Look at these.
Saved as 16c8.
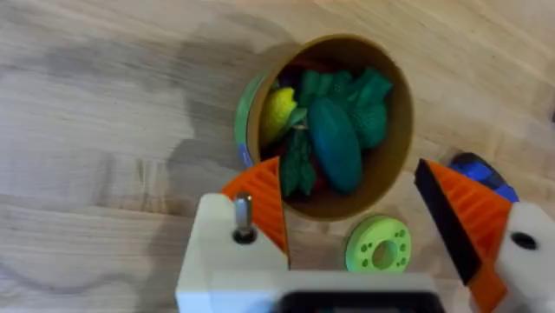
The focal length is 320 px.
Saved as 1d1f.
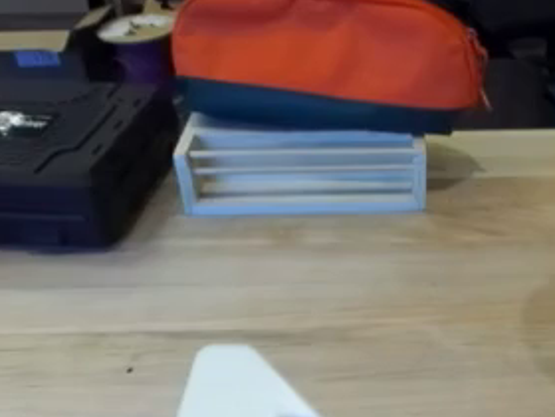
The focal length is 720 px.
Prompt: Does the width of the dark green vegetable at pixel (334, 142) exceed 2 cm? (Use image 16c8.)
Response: Yes.

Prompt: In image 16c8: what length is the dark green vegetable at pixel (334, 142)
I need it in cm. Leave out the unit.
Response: 7.8

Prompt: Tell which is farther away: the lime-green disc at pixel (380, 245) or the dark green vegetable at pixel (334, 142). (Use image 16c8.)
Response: lime-green disc

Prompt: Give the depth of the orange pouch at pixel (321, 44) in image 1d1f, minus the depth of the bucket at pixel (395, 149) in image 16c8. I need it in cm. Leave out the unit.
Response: 25.0

